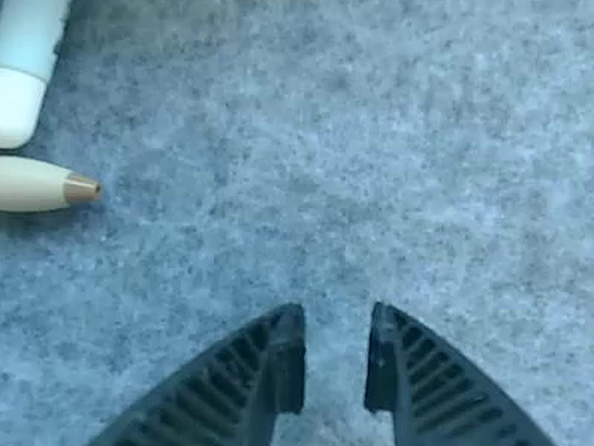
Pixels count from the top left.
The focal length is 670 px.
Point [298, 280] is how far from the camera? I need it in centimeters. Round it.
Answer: 14 cm.
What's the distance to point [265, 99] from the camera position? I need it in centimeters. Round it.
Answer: 14 cm.
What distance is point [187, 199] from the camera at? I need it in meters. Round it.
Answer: 0.14 m.
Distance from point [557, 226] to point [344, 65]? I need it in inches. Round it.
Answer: 2 in.
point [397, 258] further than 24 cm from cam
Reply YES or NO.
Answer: NO.
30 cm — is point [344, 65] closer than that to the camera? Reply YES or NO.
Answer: YES.
